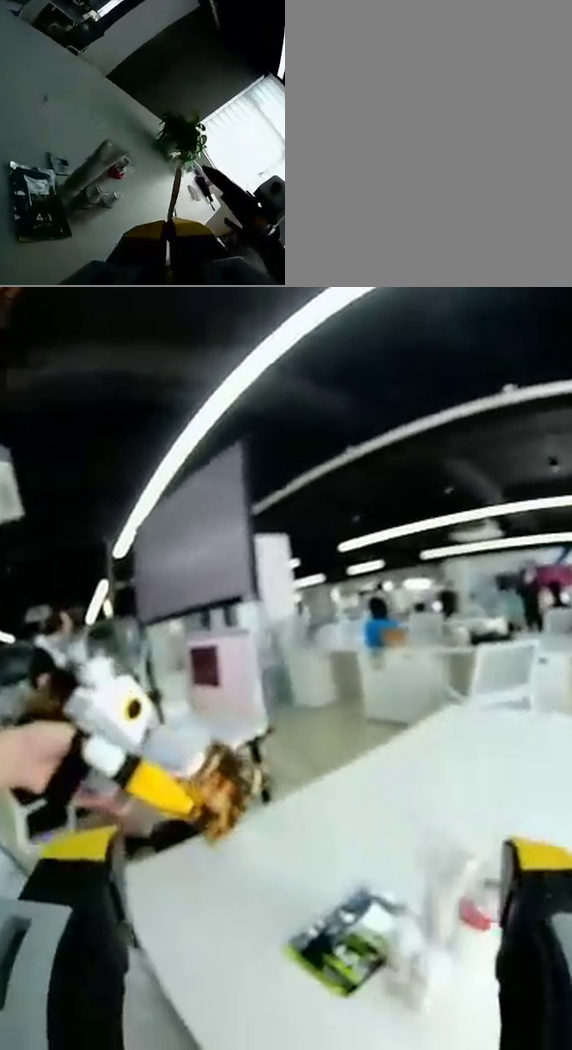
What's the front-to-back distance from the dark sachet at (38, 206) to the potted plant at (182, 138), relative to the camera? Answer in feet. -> approximately 2.7 ft
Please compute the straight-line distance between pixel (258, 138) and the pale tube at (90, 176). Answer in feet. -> approximately 8.3 ft
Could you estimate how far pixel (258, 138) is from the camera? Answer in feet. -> approximately 6.9 ft
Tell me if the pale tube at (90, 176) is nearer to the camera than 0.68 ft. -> no
